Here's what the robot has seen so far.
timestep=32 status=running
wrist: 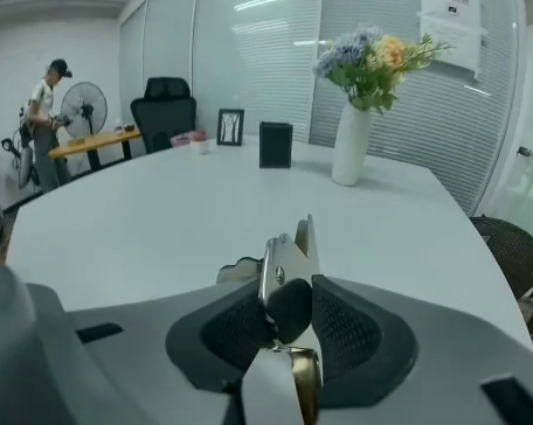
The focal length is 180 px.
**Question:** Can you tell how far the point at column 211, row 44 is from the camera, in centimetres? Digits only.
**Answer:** 97

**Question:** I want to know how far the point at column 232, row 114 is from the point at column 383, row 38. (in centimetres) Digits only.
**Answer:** 62

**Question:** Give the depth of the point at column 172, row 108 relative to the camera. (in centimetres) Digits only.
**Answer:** 116

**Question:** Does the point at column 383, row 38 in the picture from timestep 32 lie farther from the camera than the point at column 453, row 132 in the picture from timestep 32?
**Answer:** No

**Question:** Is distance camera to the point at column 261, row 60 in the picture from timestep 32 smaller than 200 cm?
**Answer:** Yes

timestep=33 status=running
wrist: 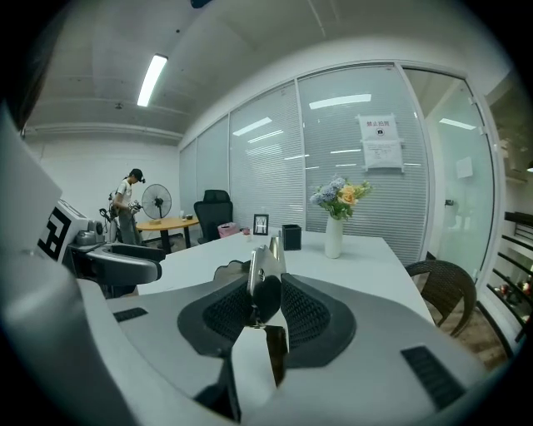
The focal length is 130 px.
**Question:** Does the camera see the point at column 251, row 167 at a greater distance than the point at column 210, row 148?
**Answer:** No

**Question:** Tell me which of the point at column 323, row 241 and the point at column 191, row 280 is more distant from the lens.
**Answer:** point at column 323, row 241

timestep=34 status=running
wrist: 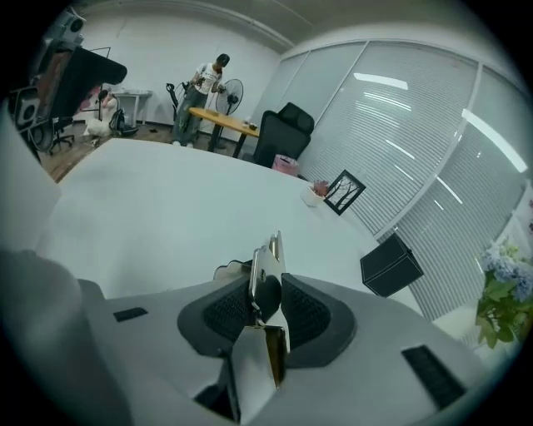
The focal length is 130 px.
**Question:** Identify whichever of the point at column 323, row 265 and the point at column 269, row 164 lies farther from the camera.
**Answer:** point at column 269, row 164

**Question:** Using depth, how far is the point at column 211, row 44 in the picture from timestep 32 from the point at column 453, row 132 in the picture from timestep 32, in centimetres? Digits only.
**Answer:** 167

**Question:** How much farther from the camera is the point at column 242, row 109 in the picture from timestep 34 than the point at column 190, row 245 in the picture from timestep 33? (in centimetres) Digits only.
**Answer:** 54

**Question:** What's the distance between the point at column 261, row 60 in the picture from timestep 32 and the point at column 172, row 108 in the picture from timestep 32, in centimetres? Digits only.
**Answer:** 76

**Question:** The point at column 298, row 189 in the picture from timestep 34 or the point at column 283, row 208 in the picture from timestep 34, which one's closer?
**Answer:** point at column 283, row 208 in the picture from timestep 34

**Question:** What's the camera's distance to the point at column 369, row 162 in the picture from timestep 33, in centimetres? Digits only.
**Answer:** 81

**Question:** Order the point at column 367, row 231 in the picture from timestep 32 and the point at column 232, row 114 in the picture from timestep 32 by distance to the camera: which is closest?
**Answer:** point at column 367, row 231 in the picture from timestep 32

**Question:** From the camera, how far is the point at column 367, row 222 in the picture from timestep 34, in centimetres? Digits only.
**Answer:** 69

